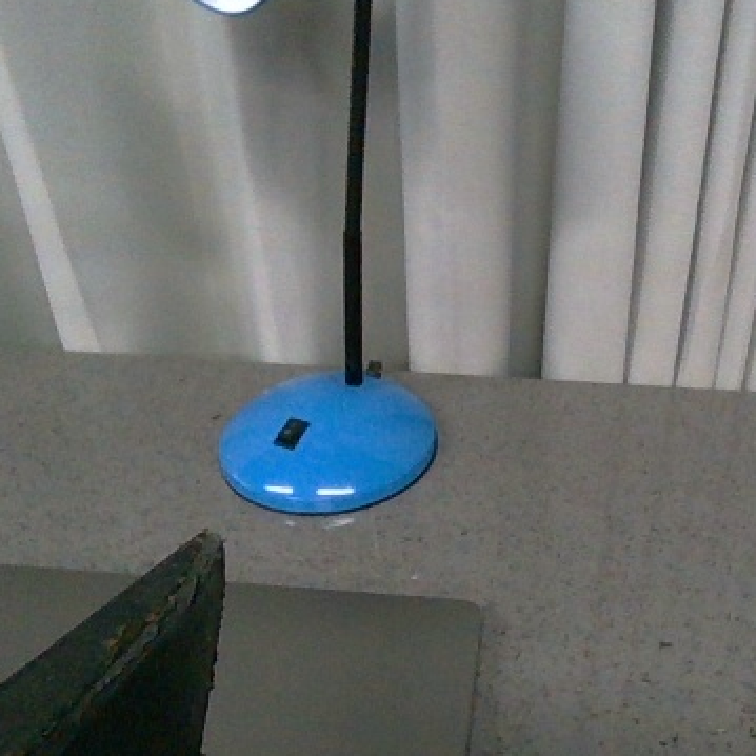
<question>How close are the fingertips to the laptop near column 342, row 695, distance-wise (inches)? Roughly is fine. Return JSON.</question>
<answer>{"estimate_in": 12}</answer>
